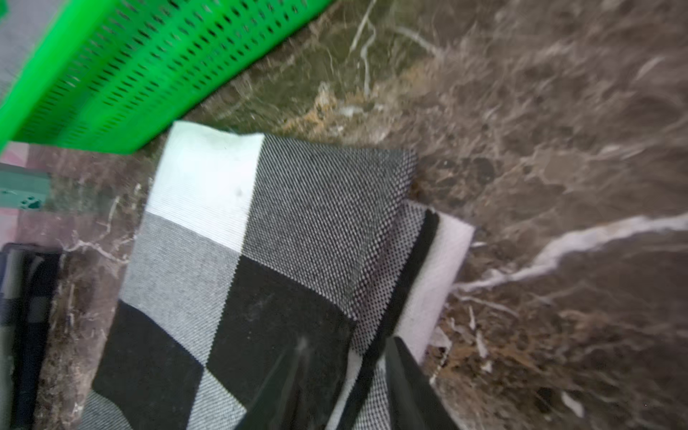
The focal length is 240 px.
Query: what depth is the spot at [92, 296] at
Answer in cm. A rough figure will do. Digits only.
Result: 28
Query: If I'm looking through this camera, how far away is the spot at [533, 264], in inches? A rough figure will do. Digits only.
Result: 4
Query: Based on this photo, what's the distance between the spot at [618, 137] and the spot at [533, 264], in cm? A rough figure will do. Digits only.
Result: 6
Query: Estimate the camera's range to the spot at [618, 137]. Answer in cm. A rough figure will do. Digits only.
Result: 10
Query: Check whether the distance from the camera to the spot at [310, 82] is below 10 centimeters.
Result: No.
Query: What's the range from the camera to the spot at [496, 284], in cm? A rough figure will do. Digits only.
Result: 11
